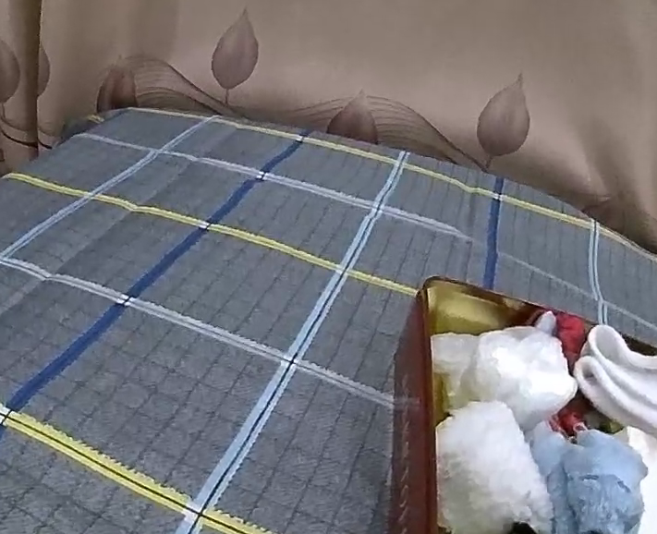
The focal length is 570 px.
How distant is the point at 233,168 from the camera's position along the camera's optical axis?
50.4 cm

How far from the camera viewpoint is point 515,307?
0.316 meters

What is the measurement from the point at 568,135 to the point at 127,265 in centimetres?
45.4

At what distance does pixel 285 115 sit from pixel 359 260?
27.3 centimetres

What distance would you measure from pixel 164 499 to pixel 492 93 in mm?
502

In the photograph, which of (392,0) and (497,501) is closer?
(497,501)

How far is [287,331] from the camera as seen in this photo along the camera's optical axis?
0.327m

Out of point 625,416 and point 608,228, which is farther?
point 608,228

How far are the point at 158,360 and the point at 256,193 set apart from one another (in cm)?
21.8

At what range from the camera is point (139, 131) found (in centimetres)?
55.8

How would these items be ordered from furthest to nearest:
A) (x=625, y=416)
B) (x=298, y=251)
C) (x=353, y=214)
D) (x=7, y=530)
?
(x=353, y=214) → (x=298, y=251) → (x=625, y=416) → (x=7, y=530)

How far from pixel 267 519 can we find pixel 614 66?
21.06 inches

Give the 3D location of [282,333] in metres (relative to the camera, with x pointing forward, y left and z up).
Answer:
(0.324, 0.027, -0.038)

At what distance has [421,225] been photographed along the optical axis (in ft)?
1.564

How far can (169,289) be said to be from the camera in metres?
0.337

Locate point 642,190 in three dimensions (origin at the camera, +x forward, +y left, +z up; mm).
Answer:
(544, -342, 99)

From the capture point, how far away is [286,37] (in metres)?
0.582

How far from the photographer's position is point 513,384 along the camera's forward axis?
245 mm

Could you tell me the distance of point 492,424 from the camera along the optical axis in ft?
0.718

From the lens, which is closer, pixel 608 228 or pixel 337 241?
pixel 337 241

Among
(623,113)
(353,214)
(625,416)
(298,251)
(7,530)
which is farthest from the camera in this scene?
(623,113)

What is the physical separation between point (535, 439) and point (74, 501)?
204mm

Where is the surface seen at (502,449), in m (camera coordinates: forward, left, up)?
(0.208, -0.071, -0.066)
